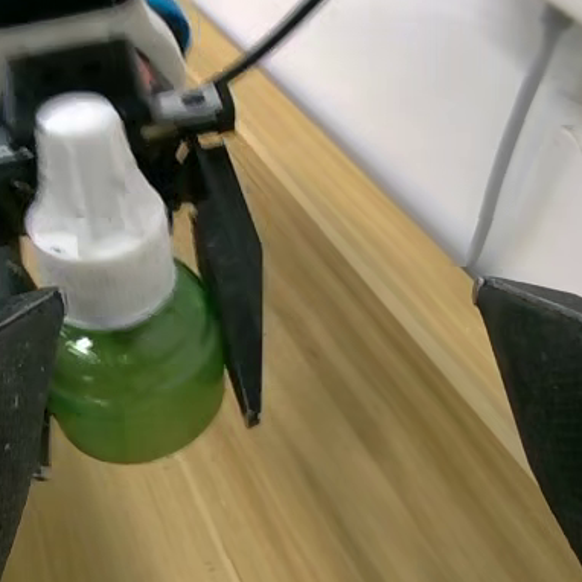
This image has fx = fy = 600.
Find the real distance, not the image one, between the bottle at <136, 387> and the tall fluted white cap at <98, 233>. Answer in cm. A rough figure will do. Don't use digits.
three centimetres
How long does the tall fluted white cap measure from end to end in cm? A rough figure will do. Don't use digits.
four centimetres
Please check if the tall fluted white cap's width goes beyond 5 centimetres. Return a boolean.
false
